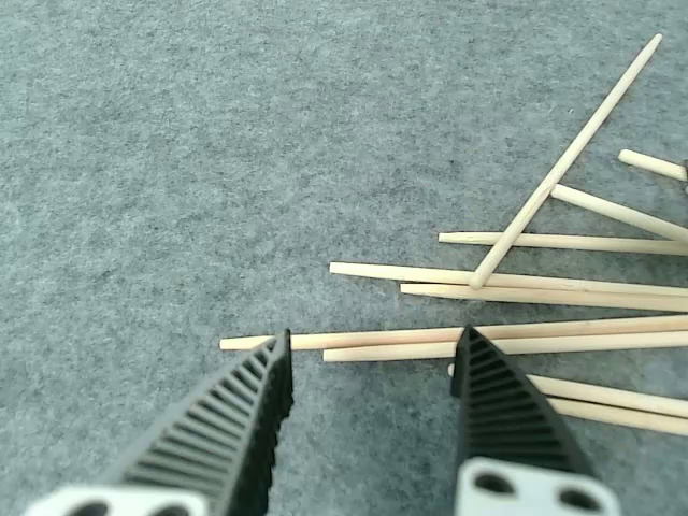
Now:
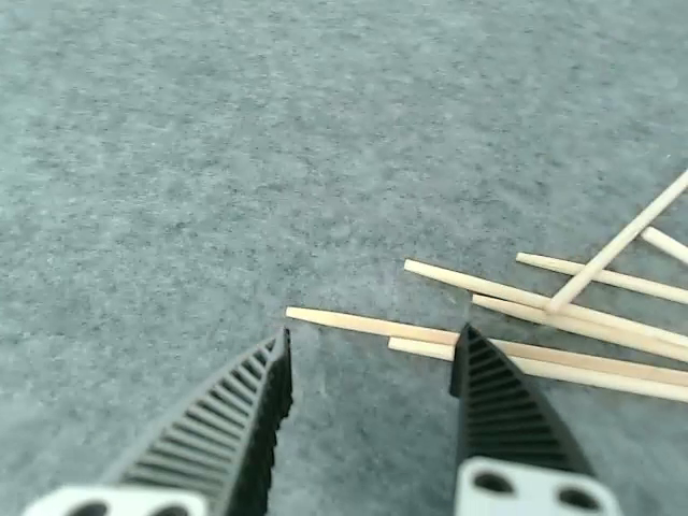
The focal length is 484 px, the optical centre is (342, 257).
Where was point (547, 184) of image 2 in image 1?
[459, 161]
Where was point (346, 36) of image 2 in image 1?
[245, 54]
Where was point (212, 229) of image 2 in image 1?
[138, 271]
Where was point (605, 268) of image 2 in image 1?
[524, 231]
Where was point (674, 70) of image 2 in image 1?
[568, 24]
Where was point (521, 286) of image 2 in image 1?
[447, 266]
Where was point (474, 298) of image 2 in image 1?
[402, 287]
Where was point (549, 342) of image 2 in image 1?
[481, 315]
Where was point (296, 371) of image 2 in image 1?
hidden
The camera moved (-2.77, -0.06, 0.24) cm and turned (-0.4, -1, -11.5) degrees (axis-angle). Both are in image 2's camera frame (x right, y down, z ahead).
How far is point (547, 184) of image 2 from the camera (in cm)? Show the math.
Match in image 1: (459, 161)
Lens distortion: small
Without the rotation = (459, 161) rotated by (0.4, 1, 11.5) degrees = (485, 183)
Disparity in x = 485 - 547 = -62 px
Pixels from centre = 485 - 342 = 143 px
Depth = (focal length × move right - pixels from centre × move ahead) / disparity = (484 × (-2.77) - 143 × 0.24) / (-62) = (-1340.68 - 34.32) / (-62) = -1375 / (-62) = 22.2 cm
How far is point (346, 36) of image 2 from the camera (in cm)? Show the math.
Match in image 1: (245, 54)
Lens distortion: small
Without the rotation = (245, 54) rotated by (0.4, 1, 11.5) degrees = (296, 36)
Disparity in x = 296 - 346 = -50 px
Pixels from centre = 296 - 342 = -46 px
Depth = (focal length × move right - pixels from centre × move ahead) / disparity = (484 × (-2.77) - (-46) × 0.24) / (-50) = (-1340.68 - (-11.04)) / (-50) = -1329.64 / (-50) = 26.6 cm
